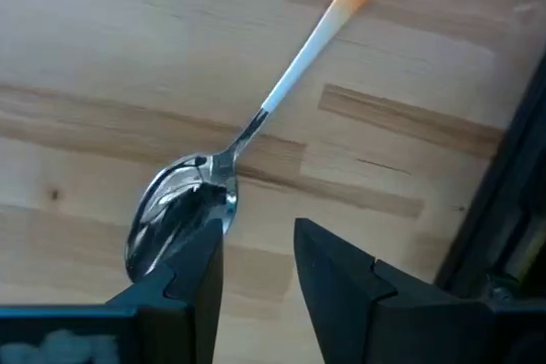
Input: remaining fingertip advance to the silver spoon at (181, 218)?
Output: 0.037 metres.
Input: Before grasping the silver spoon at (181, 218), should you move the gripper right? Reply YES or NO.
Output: NO.
